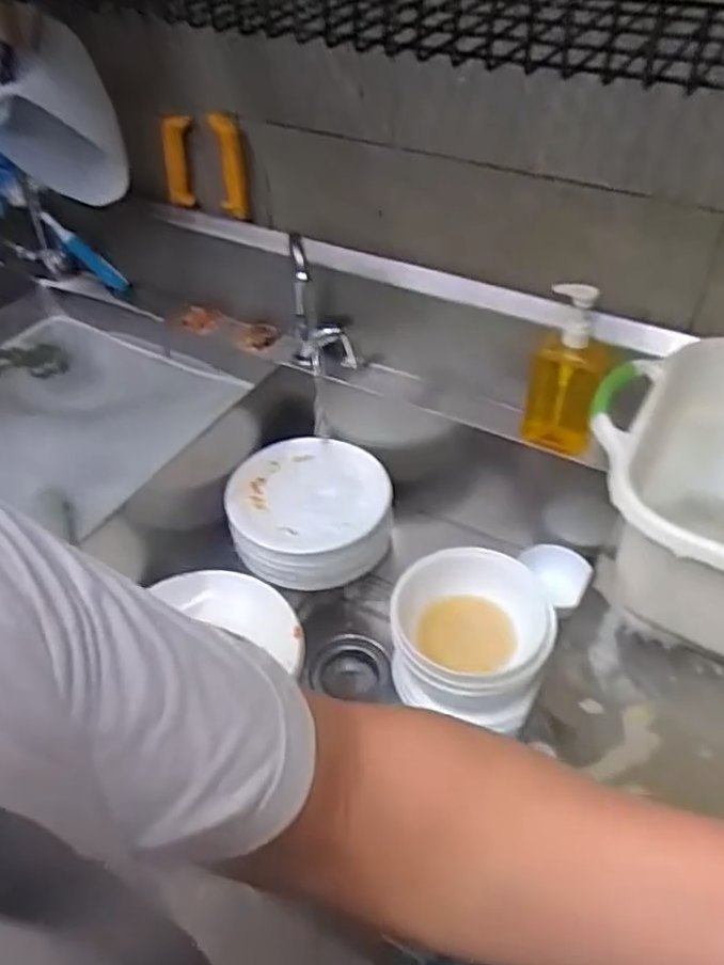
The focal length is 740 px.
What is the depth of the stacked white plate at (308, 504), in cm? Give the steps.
Endpoints: (225, 511), (392, 511)
True size ≈ 24.7 cm
Size in the image = 392 - 225 = 167 px
Depth = focal length * true size / size in the image = 740 * 24.7 / 167 = 109.4 cm
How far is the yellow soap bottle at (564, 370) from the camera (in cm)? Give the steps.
Endpoints: (591, 285), (547, 448)
True size ≈ 21.1 cm
Size in the image = sqrt((591 - 547)^2 + (448 - 285)^2) = 169 px
Depth = focal length * true size / size in the image = 740 * 21.1 / 169 = 92.4 cm
